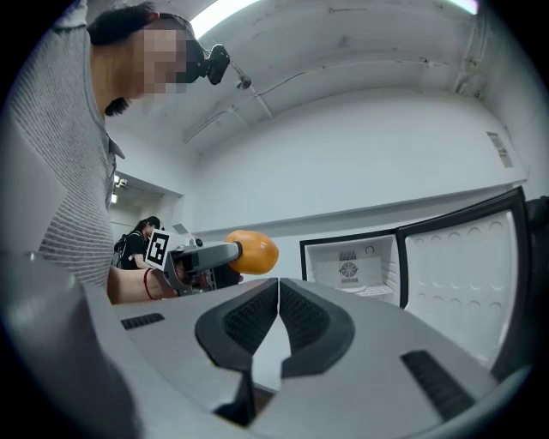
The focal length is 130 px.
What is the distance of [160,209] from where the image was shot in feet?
10.45

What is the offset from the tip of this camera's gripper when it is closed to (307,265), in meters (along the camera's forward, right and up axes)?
(0.425, 0.138, -0.159)

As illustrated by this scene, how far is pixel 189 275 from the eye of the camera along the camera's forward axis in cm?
18.0

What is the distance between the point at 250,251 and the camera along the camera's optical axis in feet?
0.59

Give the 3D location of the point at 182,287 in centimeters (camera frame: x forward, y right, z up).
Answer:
(16.1, -14.8, -11.2)

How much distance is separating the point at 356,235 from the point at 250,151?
1.77 meters

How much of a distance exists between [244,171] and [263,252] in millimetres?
1708

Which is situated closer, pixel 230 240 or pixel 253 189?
pixel 230 240

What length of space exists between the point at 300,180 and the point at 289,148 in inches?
18.58

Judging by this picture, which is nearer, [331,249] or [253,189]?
[331,249]

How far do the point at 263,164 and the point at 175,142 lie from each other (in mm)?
1944

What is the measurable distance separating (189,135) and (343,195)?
109.67 inches

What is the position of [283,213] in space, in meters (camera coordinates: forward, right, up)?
(1.309, 0.065, 0.023)

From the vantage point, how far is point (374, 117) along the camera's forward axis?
104.5 cm

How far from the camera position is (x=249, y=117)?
1.71 meters

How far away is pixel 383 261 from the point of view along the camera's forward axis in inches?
20.44

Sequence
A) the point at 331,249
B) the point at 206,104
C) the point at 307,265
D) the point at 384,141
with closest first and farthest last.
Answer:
the point at 307,265
the point at 331,249
the point at 384,141
the point at 206,104

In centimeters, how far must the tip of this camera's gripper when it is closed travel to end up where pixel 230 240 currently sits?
11.5

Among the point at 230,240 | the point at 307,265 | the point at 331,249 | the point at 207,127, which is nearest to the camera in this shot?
the point at 230,240

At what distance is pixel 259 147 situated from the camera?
1668mm

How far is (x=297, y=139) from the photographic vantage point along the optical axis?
4.684ft

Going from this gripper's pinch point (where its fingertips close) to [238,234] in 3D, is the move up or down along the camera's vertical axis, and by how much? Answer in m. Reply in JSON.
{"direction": "up", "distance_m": 0.024}

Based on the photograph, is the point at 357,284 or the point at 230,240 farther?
the point at 357,284

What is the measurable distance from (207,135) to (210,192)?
3.687 ft

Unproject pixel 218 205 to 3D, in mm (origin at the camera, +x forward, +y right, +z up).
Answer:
(1790, -856, 158)

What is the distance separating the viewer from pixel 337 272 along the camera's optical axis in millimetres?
642

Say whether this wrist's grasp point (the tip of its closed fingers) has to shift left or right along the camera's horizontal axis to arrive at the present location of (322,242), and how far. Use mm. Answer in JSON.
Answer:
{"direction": "right", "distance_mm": 199}
